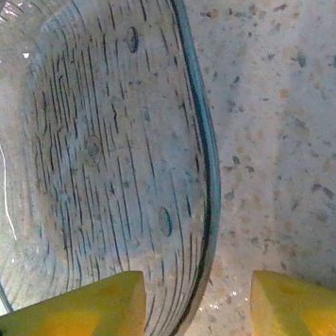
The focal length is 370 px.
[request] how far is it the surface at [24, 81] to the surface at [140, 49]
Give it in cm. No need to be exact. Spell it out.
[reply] nine centimetres
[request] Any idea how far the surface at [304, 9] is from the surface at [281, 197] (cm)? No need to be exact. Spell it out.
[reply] five centimetres
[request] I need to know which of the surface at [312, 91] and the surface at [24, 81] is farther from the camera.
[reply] the surface at [24, 81]
